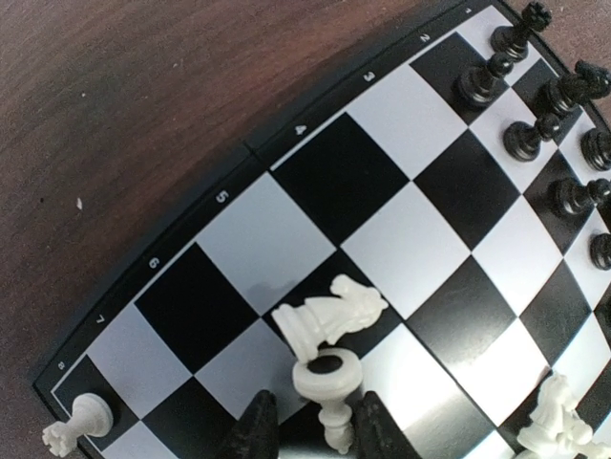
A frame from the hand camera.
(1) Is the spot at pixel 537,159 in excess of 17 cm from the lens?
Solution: No.
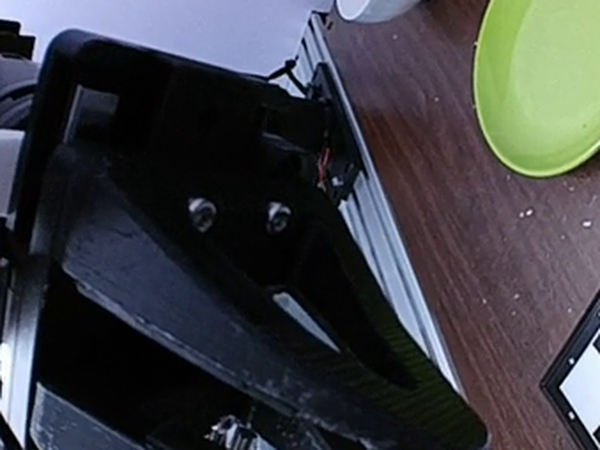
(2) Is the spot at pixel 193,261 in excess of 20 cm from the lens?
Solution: No.
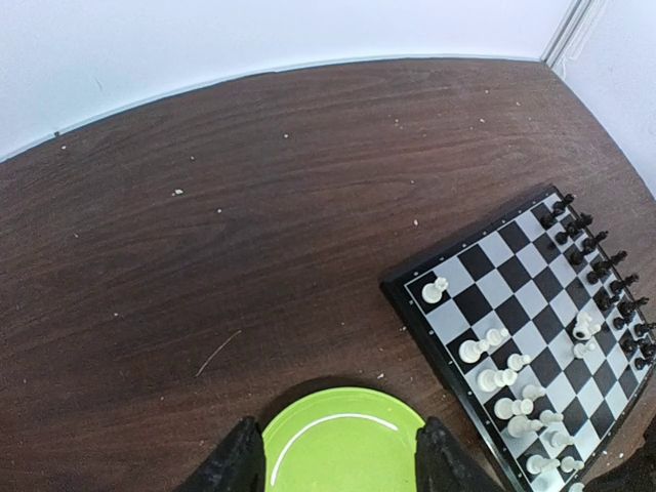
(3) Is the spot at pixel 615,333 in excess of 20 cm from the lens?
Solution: Yes.
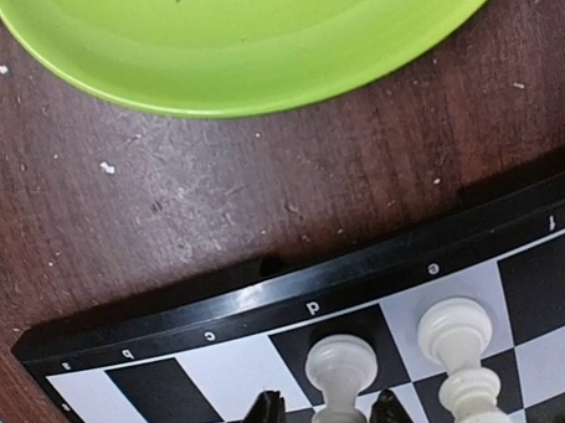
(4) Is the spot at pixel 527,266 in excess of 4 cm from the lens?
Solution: Yes.
